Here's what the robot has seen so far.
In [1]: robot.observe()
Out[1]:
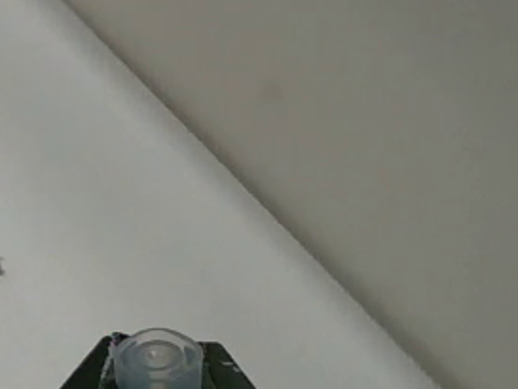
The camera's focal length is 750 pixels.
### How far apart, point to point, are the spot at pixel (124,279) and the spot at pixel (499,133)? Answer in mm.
approx. 286 mm

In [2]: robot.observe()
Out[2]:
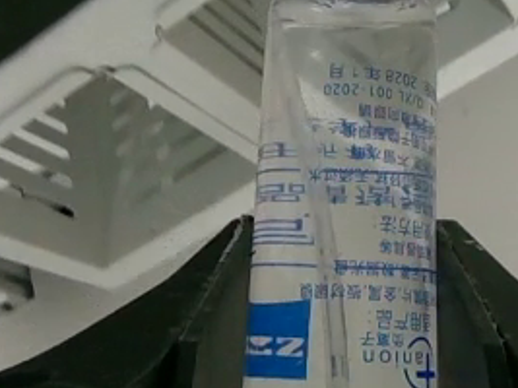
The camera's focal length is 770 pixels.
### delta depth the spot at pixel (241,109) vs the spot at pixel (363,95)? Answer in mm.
approx. 102 mm

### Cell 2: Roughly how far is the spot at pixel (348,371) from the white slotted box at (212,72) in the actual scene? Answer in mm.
approx. 116 mm

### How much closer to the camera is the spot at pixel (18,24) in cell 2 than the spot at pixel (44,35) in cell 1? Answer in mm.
500 mm

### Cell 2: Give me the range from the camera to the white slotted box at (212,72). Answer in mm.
approx. 210 mm

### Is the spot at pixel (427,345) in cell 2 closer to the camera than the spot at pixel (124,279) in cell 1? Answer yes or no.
yes

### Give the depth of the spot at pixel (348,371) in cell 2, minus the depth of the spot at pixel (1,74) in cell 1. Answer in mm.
-501 mm

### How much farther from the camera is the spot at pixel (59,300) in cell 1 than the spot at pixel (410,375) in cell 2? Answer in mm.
382 mm

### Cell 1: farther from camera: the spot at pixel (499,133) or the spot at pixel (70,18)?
the spot at pixel (70,18)

